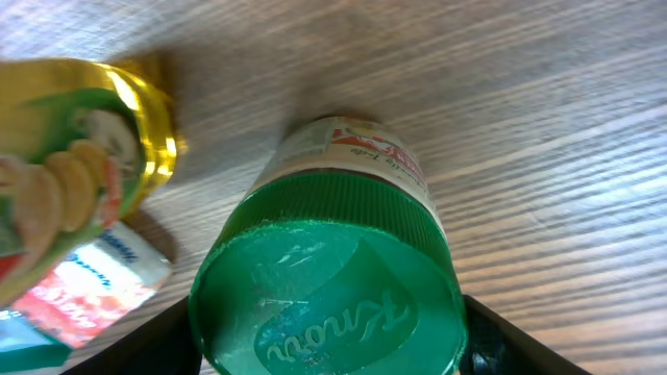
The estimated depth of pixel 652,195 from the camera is 14 centimetres.
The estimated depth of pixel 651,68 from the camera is 12 centimetres.
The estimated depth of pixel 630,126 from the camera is 13 centimetres.
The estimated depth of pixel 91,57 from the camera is 14 centimetres.
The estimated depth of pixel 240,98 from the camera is 14 centimetres.
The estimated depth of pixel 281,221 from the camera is 7 centimetres.
